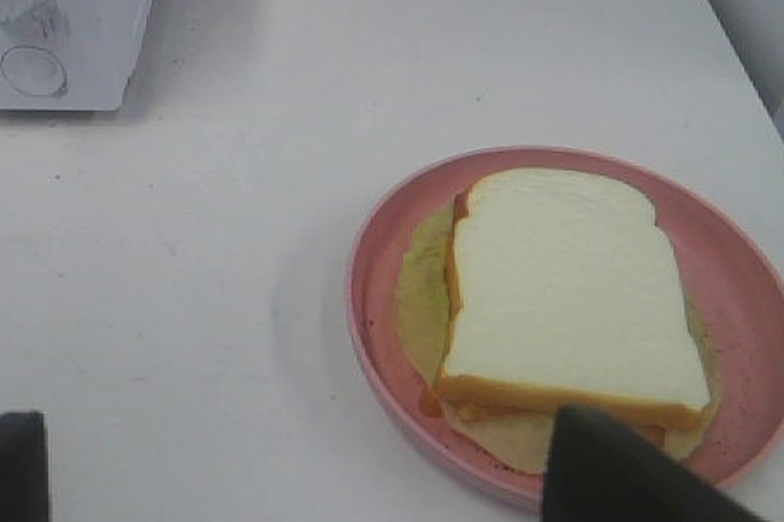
In the direction the fingers point, how far is the pink plate at pixel (753,290) ahead of the jaws (inches)? No need to be exact. Spell it out.

Eleven inches.

Please find the distance between the sandwich at pixel (576,300) and the gripper's fingertips. Report lengths in inches. No need to be exact. Spell it out.

Eleven inches.

Estimate the left/right move needed to align the gripper with the pink plate at pixel (753,290). Report lengths in inches. No need to be exact. Spell it out.

Right: nine inches.

